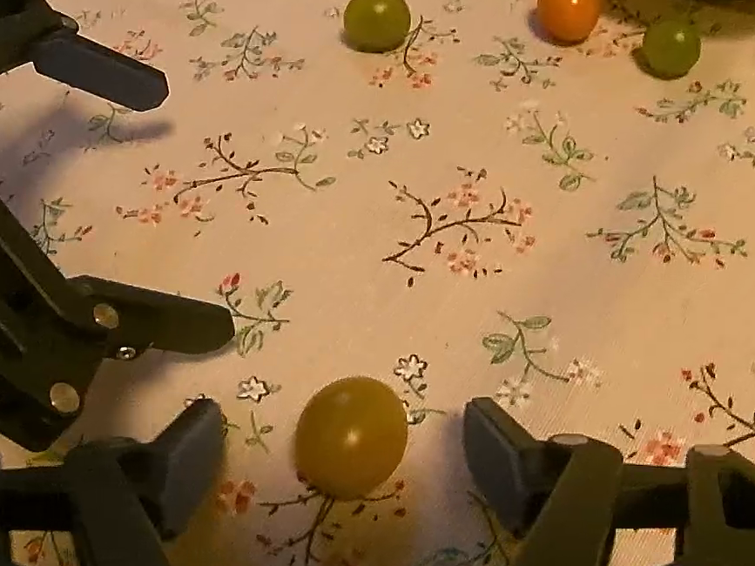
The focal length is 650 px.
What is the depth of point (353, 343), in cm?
19.5
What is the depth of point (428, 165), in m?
0.238
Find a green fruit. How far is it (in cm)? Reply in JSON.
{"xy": [378, 14], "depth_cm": 27.2}
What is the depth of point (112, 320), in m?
0.148
